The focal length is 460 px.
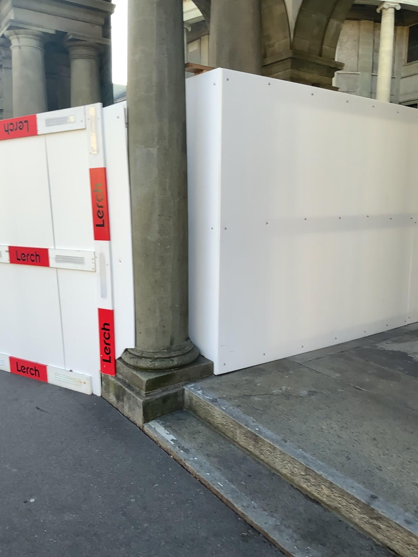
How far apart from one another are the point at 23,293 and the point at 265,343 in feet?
6.78

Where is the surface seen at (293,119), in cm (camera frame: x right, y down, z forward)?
(63, -113, 341)

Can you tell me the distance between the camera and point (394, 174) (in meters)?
4.28

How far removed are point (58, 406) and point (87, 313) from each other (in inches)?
27.7

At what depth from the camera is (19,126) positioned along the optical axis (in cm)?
363

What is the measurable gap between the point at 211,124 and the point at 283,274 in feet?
4.04

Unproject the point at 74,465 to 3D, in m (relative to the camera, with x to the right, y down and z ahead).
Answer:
(-0.76, 1.10, 2.63)

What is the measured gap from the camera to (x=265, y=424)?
8.75ft

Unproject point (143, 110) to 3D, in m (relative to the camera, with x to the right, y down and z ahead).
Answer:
(-0.41, -1.04, 2.97)

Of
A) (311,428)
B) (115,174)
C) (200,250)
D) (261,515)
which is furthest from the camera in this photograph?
(200,250)

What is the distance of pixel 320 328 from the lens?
3.94 m

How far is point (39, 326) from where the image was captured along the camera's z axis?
154 inches

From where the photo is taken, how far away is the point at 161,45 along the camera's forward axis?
9.45 feet

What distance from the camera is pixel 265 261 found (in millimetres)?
3420

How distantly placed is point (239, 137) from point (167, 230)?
0.82 m

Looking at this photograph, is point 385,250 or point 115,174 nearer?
point 115,174

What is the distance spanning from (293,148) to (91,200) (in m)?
1.53

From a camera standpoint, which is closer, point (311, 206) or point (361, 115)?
point (311, 206)

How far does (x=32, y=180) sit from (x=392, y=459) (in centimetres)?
313

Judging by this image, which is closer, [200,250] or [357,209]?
[200,250]

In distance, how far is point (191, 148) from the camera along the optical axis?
3348 mm

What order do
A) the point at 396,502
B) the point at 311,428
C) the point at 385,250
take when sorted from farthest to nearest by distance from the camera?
1. the point at 385,250
2. the point at 311,428
3. the point at 396,502

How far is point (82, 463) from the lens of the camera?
2.65 metres
